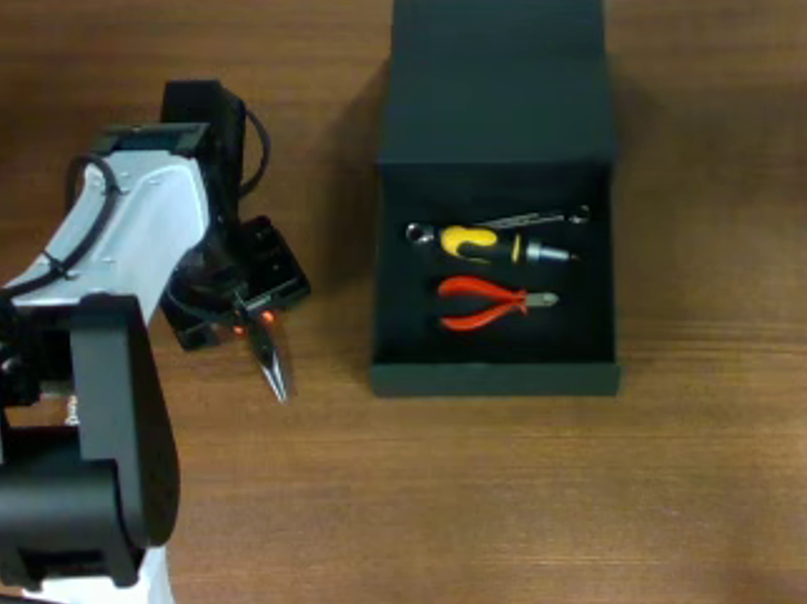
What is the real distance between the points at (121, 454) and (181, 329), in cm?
34.4
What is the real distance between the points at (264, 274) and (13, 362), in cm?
32.8
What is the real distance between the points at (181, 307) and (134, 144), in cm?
19.6
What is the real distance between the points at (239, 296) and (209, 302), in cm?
2.2
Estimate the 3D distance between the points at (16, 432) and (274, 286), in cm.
33.9
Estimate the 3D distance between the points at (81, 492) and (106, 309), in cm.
8.6
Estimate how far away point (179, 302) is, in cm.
86.9
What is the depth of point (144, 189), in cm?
64.7
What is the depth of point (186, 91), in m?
0.799
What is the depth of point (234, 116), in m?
0.825
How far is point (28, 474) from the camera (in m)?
0.531
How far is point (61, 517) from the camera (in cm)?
53.1
